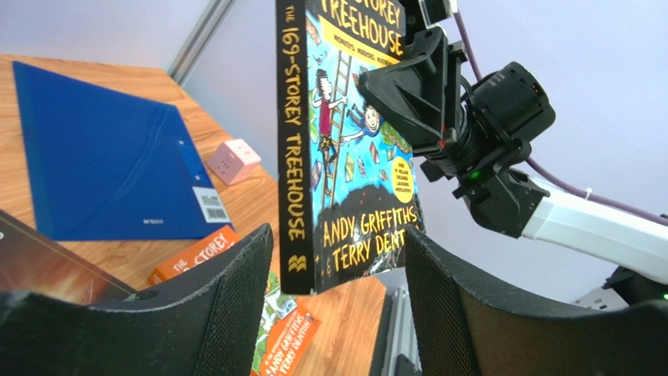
Q: Can you tell me whether the blue book seen at (121, 187) or the yellow-black Treehouse book seen at (348, 202) is farther from the gripper's fingertips?
A: the blue book
Q: Seen in the photo, is the blue book seen at (121, 187) positioned left or right of the orange book seen at (223, 238)?
A: left
Q: From the camera's point of view, does the yellow-black Treehouse book seen at (348, 202) need to move closer or farther to get to the orange book seen at (223, 238)?
A: farther
